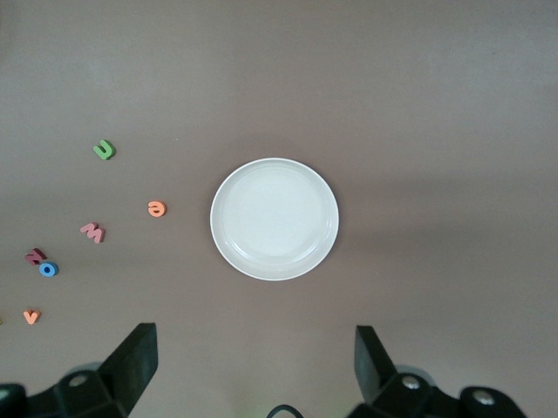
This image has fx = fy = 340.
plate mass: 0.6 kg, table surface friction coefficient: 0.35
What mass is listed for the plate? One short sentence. The plate's listed mass is 0.6 kg.
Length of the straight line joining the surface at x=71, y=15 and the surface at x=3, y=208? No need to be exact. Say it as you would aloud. thirteen inches
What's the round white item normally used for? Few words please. serving food
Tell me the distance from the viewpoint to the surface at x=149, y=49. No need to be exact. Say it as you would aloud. nineteen inches
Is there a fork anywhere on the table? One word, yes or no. No
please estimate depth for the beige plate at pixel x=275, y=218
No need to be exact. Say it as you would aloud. twenty-one inches
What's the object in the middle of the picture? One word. Plate
